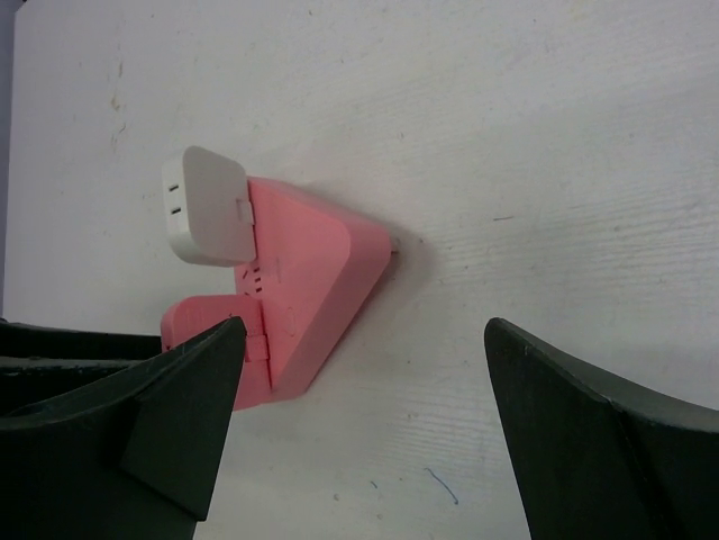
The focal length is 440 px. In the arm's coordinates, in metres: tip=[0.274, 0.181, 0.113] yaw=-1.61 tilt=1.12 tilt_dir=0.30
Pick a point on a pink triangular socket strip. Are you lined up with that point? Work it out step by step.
Pink triangular socket strip: pixel (322, 255)
Going straight down, the gripper lands at: (474, 332)
Gap right in the picture ≈ -0.062 m
Gap up in the picture ≈ 0.040 m
Picture right, in the arm's axes = (cos(yaw), sin(yaw)) = (cos(-1.61), sin(-1.61)) = (-0.039, -0.999)
Picture up, in the arm's axes = (-sin(yaw), cos(yaw)) = (0.999, -0.039)
Move = gap right × picture right + gap up × picture up = -0.062 × (-0.039, -0.999) + 0.040 × (0.999, -0.039) = (0.042, 0.060) m
New position = tip + move = (0.274, 0.181) + (0.042, 0.060) = (0.316, 0.241) m
Length of the move = √(0.042² + 0.060²) = 0.073 m
Lined up (within 0.02 m)? 0.073 ≥ 0.02, so no
